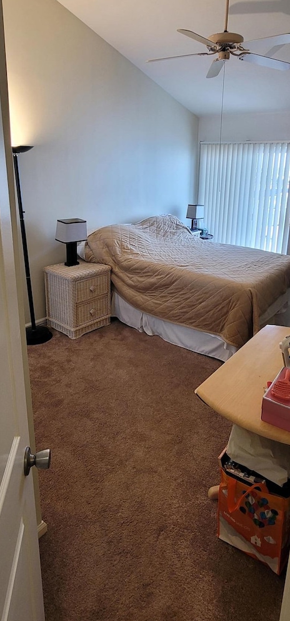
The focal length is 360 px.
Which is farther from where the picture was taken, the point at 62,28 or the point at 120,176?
the point at 120,176

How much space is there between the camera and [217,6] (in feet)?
7.98

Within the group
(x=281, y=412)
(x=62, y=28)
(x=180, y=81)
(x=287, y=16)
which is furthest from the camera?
(x=180, y=81)

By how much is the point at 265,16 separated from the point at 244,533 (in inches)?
126

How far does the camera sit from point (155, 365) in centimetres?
292

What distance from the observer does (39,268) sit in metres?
3.47

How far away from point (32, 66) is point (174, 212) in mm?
2653

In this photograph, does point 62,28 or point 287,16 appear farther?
point 62,28

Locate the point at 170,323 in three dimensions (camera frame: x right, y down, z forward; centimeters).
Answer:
(23, 10, 322)

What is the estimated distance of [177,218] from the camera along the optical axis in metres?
4.89

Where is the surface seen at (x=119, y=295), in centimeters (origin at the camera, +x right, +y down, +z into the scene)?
(-25, -17, 354)

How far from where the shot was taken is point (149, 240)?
153 inches

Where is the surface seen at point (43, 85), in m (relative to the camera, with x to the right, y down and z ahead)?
(-0.89, -1.97, 3.00)

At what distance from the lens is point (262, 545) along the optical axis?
1460mm

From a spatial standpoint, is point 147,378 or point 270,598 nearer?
point 270,598

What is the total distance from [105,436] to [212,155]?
169 inches

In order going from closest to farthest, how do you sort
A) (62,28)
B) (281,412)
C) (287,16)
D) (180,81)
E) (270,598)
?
(281,412), (270,598), (287,16), (62,28), (180,81)

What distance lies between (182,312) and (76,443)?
1325 mm

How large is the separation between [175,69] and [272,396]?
378 cm

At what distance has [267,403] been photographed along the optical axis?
1187 mm

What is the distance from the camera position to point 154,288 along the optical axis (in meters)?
3.20

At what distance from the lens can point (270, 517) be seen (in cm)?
137

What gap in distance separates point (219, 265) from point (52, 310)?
5.31ft
